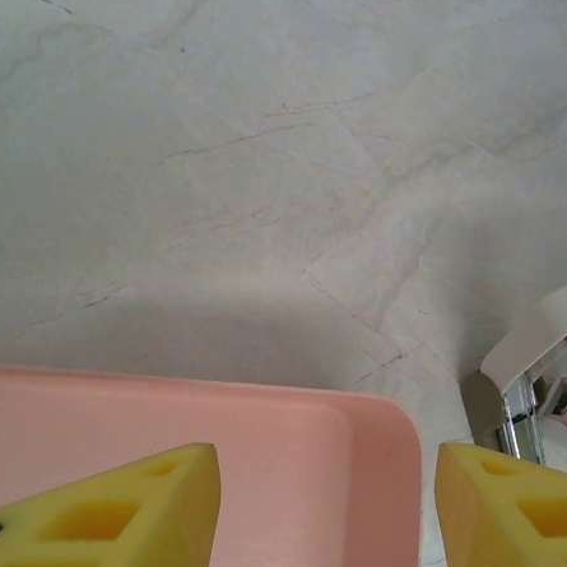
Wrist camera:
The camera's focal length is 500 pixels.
- required lateral move for the stapler near (534, 356): right
- fingertip plane to the stapler near (534, 356): 0.090m
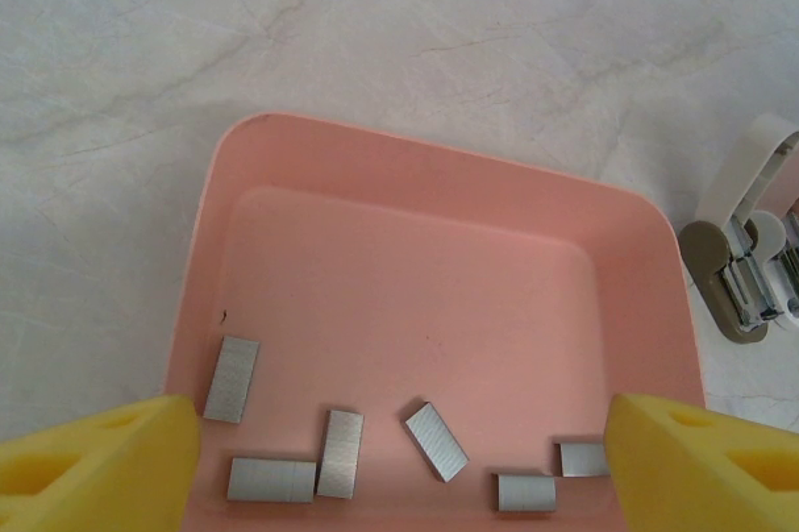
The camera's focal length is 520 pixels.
- required lateral move for the salmon-pink rectangular plastic tray near (433, 166): right
- fingertip plane to the salmon-pink rectangular plastic tray near (433, 166): 0.116m
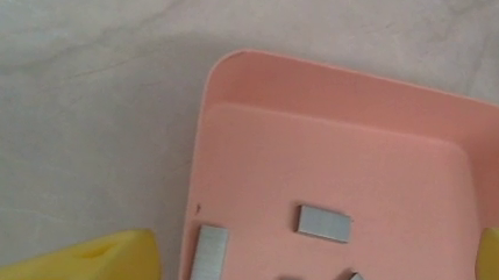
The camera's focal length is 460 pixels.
- required lateral move for the salmon-pink tray near (344, 85): right
- fingertip plane to the staples near (323, 224): 0.096m
